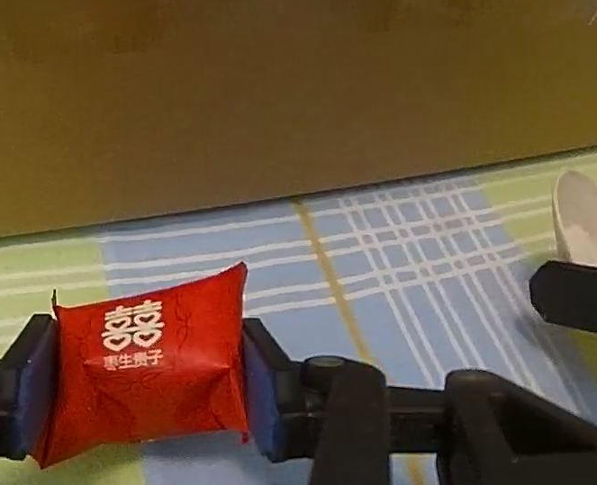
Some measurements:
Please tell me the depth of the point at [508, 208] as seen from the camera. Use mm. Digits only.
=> 253
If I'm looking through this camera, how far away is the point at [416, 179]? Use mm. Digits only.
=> 254
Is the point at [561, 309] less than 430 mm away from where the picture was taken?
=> Yes
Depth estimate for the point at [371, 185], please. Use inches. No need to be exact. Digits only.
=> 10
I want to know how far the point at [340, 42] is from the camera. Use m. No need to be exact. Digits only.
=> 0.18
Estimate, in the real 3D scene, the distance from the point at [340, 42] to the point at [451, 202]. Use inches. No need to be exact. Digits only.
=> 4
